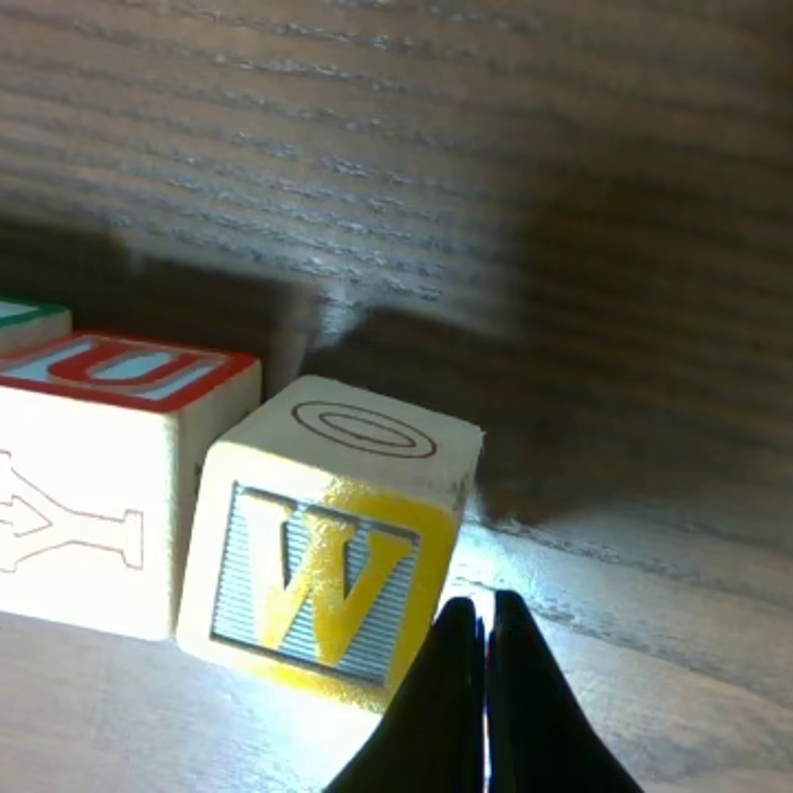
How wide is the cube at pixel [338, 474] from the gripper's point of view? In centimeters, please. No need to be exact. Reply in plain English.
From the image, the width of the cube at pixel [338, 474] is estimated at 3 cm.
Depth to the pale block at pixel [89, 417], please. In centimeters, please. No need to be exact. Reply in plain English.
The camera is separated from the pale block at pixel [89, 417] by 8 cm.
